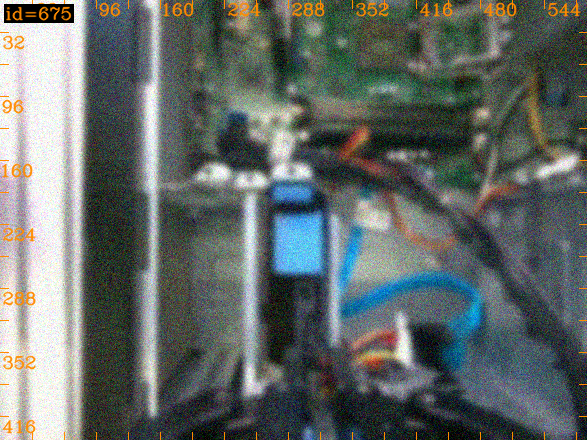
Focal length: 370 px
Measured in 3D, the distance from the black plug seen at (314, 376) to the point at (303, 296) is 3.4 cm.
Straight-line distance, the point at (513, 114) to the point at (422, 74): 8.7 cm.
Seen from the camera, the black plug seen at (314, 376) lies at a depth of 14.7 cm.
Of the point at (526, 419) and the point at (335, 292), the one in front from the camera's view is the point at (335, 292).
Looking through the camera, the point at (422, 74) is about 30.5 cm away.
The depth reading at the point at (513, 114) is 31.1 cm.
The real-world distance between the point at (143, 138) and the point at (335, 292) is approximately 10.7 cm.
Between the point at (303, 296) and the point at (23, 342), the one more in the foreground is the point at (303, 296).
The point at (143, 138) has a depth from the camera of 14.8 cm.
